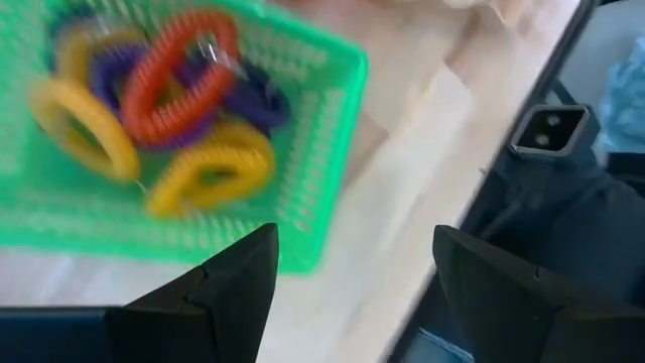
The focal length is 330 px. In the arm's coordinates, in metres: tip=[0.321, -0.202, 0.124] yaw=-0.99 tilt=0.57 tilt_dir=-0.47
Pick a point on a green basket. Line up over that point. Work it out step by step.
Green basket: pixel (71, 212)
Going straight down, the gripper lands at: (260, 203)
Gap right in the image ≈ -0.091 m
Gap up in the image ≈ 0.006 m (measured in the arm's xy plane; from this camera angle, the point appears below the landing spot)
Image right, in the arm's axes = (cos(yaw), sin(yaw)) = (cos(-0.99), sin(-0.99)) = (0.549, -0.836)
Image up, in the arm's axes = (-sin(yaw), cos(yaw)) = (0.836, 0.549)
Move = gap right × image right + gap up × image up = -0.091 × (0.549, -0.836) + 0.006 × (0.836, 0.549) = (-0.045, 0.079) m
Target = tip + move = (0.321, -0.202) + (-0.045, 0.079) = (0.276, -0.123) m
Distance to move = √((-0.045)² + 0.079²) = 0.091 m
Already lined up (within 0.02 m)? 0.091 ≥ 0.02, so no
